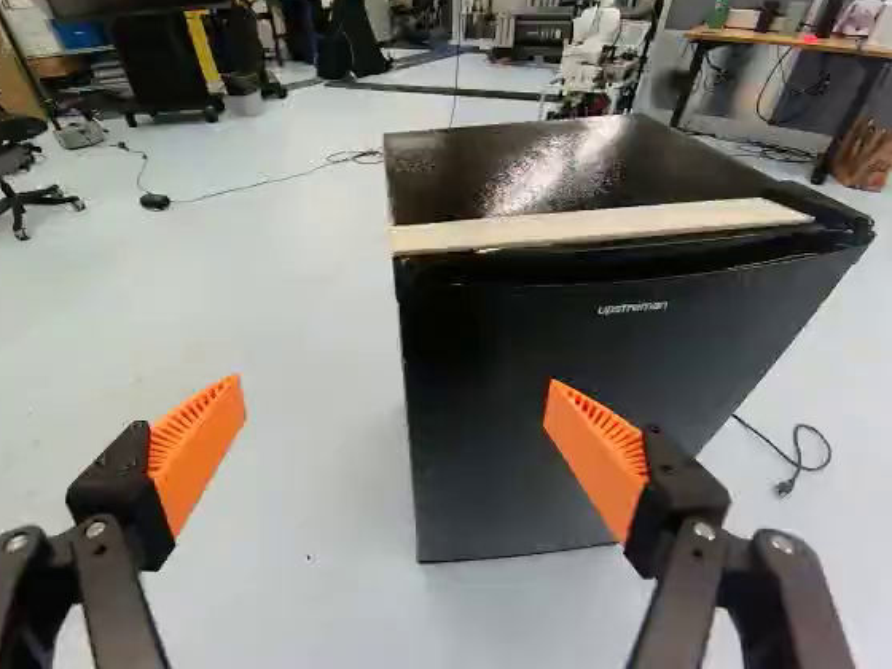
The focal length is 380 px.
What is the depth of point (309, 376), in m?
1.291
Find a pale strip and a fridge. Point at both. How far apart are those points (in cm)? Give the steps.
Pale strip: at (591, 226), depth ≈ 38.9 cm
Fridge: at (496, 399), depth ≈ 47.5 cm
Offset across the image ≈ 21.2 cm
Depth offset = 47.5 − 38.9 = 8.6 cm
Distance = √(offset across the image² + depth offset²) = √(21.2² + 8.6²) = 22.9 cm
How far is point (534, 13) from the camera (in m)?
4.901
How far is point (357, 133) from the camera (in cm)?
354.8
